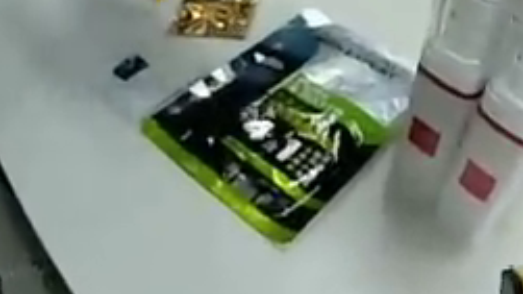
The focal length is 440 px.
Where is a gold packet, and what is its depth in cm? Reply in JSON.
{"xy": [217, 13], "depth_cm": 34.4}
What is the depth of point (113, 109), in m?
0.271
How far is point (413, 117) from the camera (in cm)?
17.6
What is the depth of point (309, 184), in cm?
21.9
